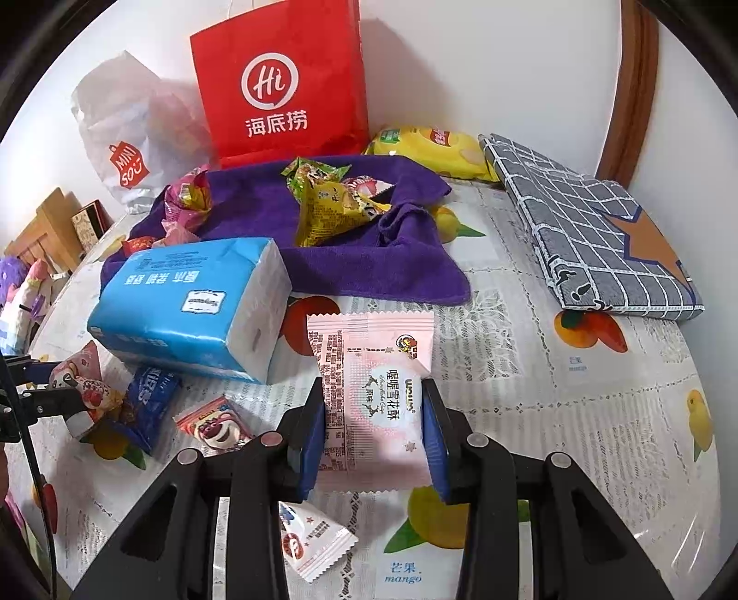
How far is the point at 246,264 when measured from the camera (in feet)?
0.508

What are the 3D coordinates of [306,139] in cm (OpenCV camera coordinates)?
(-8.9, -23.1, 31.7)

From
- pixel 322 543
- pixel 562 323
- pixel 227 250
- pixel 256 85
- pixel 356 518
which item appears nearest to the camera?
pixel 322 543

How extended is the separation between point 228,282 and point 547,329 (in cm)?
21.7

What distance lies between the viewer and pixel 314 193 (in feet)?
0.681

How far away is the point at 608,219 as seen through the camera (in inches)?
10.73

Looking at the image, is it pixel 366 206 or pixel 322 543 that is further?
pixel 366 206

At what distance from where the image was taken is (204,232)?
0.285m

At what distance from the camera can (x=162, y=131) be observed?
270 mm

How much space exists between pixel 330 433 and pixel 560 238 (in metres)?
0.241

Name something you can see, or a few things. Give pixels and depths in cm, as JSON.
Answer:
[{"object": "pale pink snack", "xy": [374, 379], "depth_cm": 10.4}, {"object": "red bag", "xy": [282, 88], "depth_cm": 26.1}]

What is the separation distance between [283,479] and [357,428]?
0.126 feet

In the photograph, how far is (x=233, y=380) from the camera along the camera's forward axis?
0.548ft

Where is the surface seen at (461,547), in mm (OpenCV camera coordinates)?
(43, 115, 101)

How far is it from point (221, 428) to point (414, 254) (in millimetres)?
164

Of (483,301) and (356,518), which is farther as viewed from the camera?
(483,301)

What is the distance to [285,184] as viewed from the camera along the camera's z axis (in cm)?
33.7

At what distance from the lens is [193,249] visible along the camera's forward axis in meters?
0.166
